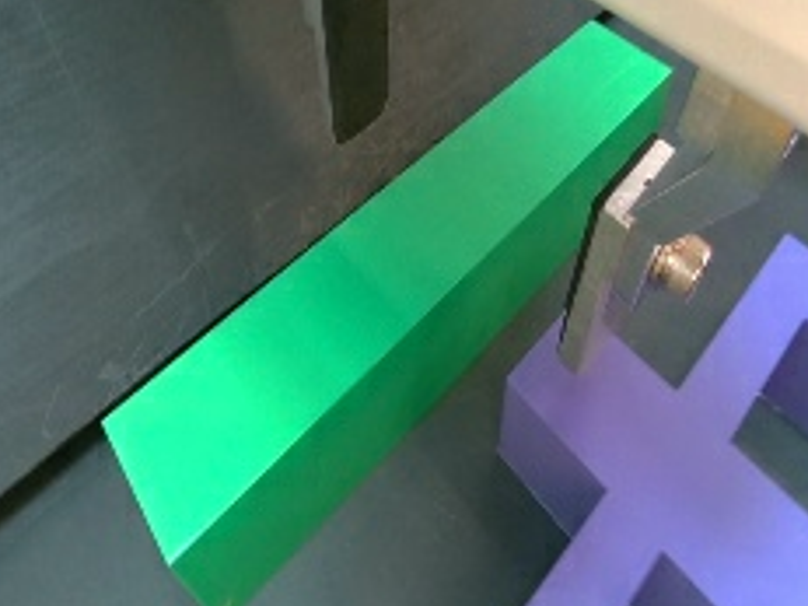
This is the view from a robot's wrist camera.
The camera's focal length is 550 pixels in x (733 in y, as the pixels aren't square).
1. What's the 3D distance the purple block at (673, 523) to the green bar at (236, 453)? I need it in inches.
4 inches
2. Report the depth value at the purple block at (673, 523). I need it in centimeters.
13 centimeters
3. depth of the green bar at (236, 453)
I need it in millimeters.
129 millimeters
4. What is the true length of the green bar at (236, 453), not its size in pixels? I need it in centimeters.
20 centimeters
